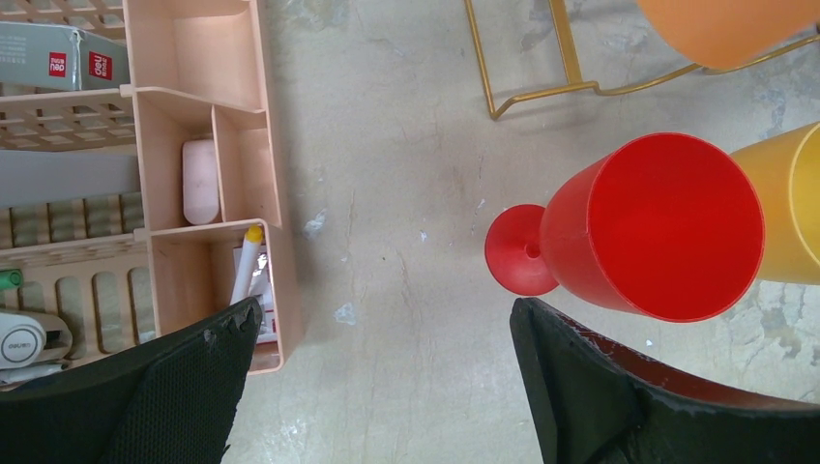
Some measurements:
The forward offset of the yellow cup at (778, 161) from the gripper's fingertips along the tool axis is 7.4 cm.
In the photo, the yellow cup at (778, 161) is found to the right of the gripper.
